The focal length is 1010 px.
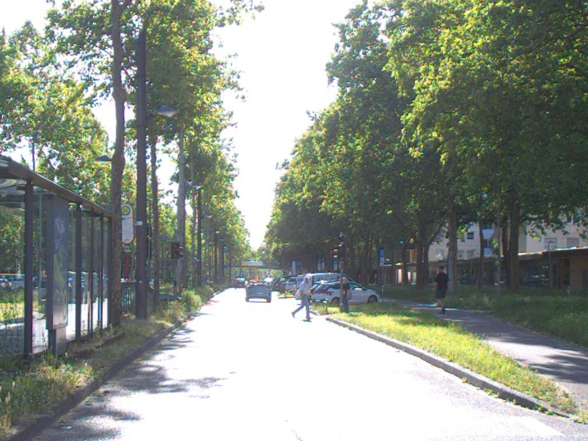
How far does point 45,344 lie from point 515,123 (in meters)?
19.3

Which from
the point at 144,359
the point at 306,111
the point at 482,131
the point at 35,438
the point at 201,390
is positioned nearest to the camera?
the point at 35,438

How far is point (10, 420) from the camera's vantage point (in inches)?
353

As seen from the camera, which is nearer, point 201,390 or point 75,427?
point 75,427

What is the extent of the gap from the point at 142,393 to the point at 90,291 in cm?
565

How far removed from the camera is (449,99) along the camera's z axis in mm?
27929

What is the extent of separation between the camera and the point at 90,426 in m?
10.1

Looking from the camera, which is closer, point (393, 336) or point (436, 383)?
point (436, 383)

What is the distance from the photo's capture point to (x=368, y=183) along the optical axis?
61.3 m

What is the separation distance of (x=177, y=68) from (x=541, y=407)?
23.6 meters

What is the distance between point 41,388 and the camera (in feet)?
35.5

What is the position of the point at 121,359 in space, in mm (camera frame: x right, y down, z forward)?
(-2884, 2199, 16665)

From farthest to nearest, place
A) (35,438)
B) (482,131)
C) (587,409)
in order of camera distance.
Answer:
(482,131), (587,409), (35,438)

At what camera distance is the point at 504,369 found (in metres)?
15.2

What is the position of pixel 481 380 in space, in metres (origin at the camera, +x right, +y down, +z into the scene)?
(2.80, 2.29, 15.00)

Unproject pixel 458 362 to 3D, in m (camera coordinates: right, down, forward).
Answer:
(2.76, 2.29, 16.92)

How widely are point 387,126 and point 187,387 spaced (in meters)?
47.5

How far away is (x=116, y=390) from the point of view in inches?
531

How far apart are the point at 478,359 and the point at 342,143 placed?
152 ft

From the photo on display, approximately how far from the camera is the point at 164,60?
33.3 meters

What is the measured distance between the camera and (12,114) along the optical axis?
61.4 meters

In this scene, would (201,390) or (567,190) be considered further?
(567,190)

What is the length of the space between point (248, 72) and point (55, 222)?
20343mm
